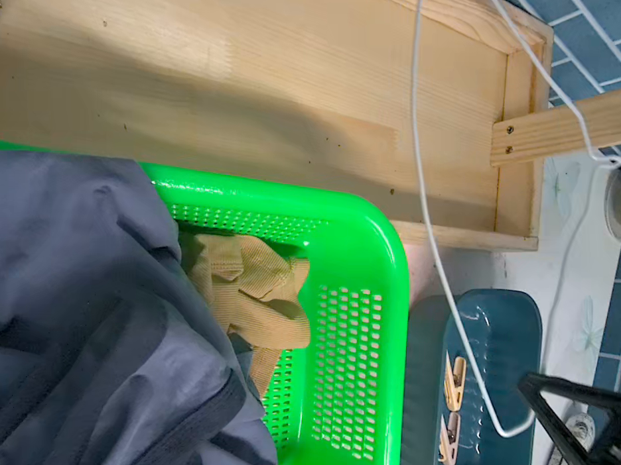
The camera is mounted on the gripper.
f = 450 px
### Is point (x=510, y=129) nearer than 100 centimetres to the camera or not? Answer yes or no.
yes

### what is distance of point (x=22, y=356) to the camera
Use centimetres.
approximately 21.1 centimetres

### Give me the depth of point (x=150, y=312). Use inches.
approximately 7.8 inches

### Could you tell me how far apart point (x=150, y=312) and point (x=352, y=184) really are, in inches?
approximately 11.0 inches

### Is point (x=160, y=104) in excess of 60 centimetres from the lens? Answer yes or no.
no

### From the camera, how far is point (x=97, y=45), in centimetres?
approximately 32.1 centimetres

